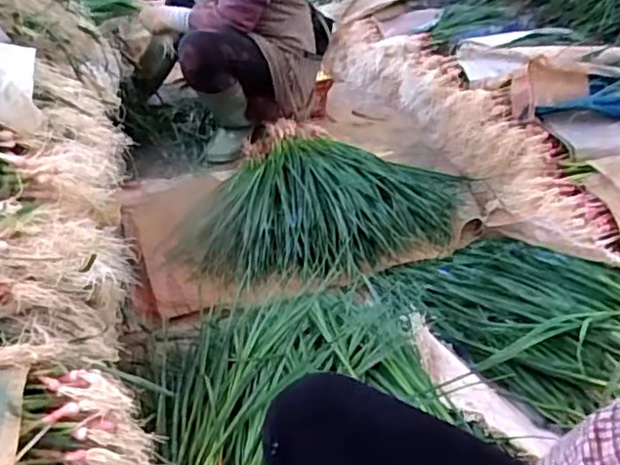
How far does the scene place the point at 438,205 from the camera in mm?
1452

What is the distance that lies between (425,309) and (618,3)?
151.4 centimetres

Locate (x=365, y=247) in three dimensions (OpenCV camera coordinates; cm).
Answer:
(11.9, 3.3, 133.6)

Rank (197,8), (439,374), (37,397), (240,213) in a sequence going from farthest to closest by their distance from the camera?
(197,8) → (240,213) → (439,374) → (37,397)

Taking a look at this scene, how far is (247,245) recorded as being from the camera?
1393 millimetres

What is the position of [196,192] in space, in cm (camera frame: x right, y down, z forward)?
(-30.1, -10.5, 163.8)

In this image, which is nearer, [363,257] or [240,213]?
[363,257]

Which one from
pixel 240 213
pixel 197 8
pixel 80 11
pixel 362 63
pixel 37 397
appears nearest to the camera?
pixel 37 397

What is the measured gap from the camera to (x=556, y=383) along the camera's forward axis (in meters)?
0.99

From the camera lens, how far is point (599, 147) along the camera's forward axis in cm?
138.2

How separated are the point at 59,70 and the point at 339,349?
24.04 inches

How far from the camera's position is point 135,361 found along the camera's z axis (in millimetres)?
1135

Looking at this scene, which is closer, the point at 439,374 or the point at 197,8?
the point at 439,374

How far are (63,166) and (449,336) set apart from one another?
2.264 feet

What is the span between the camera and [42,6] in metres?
0.98

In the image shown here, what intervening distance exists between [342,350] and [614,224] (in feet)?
2.16

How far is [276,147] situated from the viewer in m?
1.67

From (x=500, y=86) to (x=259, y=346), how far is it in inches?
43.36

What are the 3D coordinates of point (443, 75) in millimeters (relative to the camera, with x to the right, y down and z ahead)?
(388, -455, 1812)

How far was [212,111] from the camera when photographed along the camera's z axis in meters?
1.82

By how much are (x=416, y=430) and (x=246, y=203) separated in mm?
999

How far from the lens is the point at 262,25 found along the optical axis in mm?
1648

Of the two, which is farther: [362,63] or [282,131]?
[362,63]
